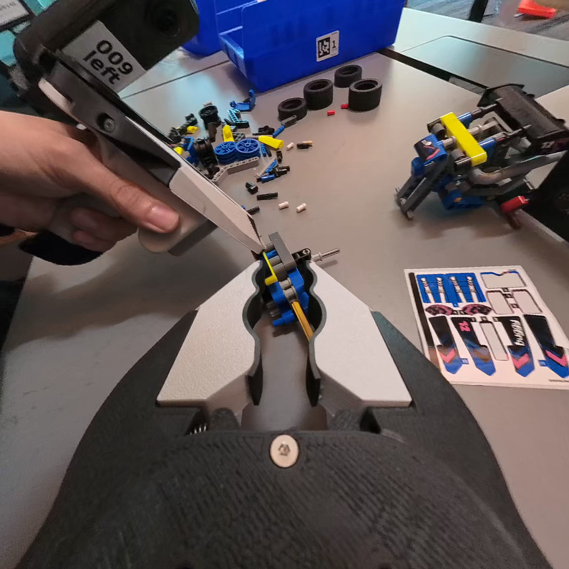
Q: Need to know if the blue bin at x=292, y=40 is further from the camera than the grey table at x=363, y=215.
A: Yes
B: No
A: A
Q: Estimate depth: the sticker sheet at x=489, y=326.
A: 3.5 cm
B: 5.8 cm
C: 9.5 cm
D: 15.6 cm
A: D
Q: Distance of the surface at x=444, y=281 from the lens?
A: 17.8 cm
B: 37.9 cm
C: 171.9 cm
D: 80.8 cm
A: A
Q: Let me know the depth of the surface at x=10, y=341.
A: 13.9 cm
B: 21.9 cm
A: B
Q: How much greater is the camera distance to the surface at x=539, y=204 than to the surface at x=10, y=135?
A: 2.9 cm
B: 6.0 cm
C: 0.6 cm
D: 1.4 cm
A: B
Q: Is the surface at x=86, y=322 nearer the camera than the surface at x=114, y=217, or is it the reverse?
A: the surface at x=114, y=217
B: the surface at x=86, y=322
A: A
Q: Measure how far the surface at x=151, y=250 and the sticker sheet at x=489, y=326 are from each other.
A: 2.5 cm
B: 10.8 cm
C: 5.1 cm
D: 22.5 cm
A: D
Q: How far is the grey table at x=363, y=215 located from the blue bin at x=292, y=40?
A: 20.5 cm
B: 35.7 cm
A: B
